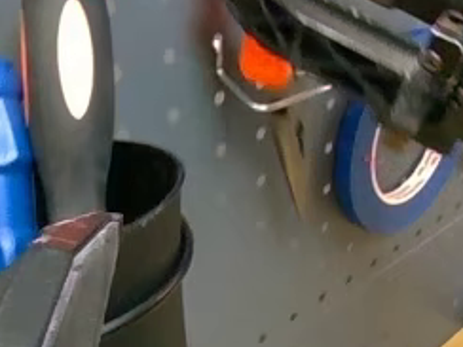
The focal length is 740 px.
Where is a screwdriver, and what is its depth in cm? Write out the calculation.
Position in the image: (65, 18)
Edges: (25, 87), (112, 87)
Size in pixels = 112 - 25 = 87 px
Actual size ≈ 2.4 cm
Distance = focal length * actual size / size in pixels = 740 * 2.4 / 87 = 20.4 cm
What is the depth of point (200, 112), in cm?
30.2
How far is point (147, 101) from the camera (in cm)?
28.2
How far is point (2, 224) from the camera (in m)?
0.212
